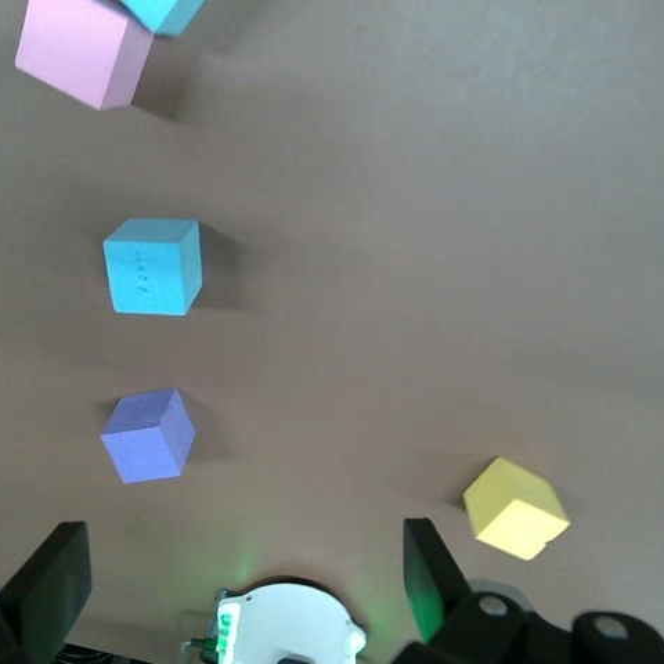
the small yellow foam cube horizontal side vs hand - Right.
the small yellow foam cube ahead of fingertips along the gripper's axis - 30 centimeters.
